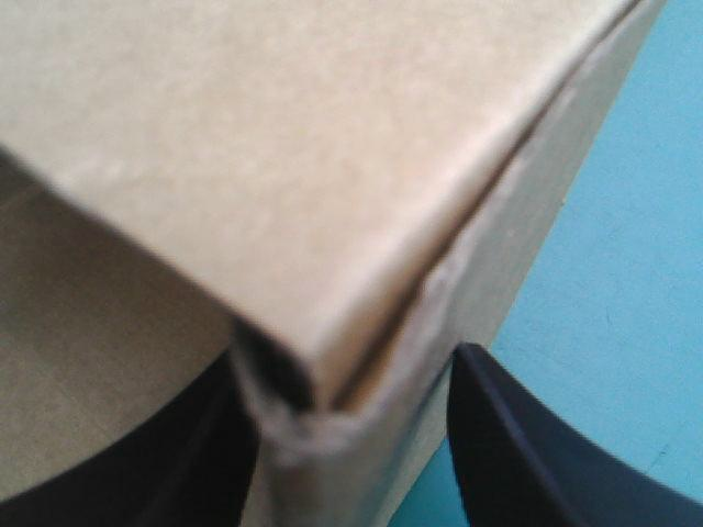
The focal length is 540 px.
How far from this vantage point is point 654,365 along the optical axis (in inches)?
8.55

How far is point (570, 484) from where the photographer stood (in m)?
0.070

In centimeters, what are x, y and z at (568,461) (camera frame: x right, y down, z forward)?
(3.0, 3.1, 7.6)

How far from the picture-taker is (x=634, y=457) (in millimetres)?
205

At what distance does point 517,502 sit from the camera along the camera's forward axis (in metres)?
0.079

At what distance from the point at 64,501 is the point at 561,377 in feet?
0.650

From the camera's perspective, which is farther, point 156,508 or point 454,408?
point 454,408

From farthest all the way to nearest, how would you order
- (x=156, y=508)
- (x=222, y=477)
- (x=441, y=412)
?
(x=441, y=412), (x=222, y=477), (x=156, y=508)

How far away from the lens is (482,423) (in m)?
0.097

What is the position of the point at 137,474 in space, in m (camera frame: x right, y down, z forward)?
(-0.027, 0.030, 0.069)

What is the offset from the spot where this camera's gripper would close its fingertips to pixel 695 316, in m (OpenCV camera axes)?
(0.139, 0.000, 0.101)

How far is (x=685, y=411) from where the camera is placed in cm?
20.8

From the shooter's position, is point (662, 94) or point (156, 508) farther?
point (662, 94)

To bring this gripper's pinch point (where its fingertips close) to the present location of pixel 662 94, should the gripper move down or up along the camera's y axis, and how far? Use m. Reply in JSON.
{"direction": "up", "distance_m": 0.102}

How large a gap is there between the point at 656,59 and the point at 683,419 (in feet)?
0.578

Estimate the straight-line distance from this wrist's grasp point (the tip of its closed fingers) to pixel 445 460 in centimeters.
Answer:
11.3

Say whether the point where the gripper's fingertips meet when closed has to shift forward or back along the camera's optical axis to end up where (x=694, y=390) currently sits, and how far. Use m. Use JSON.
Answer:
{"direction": "forward", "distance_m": 0.088}

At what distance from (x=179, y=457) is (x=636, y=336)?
204 millimetres

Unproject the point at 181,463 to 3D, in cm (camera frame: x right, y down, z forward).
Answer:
(-2.2, 3.0, 7.2)

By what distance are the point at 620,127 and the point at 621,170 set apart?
2.4 cm

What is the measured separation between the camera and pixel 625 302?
22.9cm

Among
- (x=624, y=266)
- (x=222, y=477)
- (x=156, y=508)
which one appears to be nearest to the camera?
(x=156, y=508)

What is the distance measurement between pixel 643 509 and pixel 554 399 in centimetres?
16.4

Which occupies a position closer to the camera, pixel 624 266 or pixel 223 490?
pixel 223 490

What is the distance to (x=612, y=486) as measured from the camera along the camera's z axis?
0.227ft

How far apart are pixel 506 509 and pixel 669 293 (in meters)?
0.182

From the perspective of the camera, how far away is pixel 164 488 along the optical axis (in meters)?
0.066
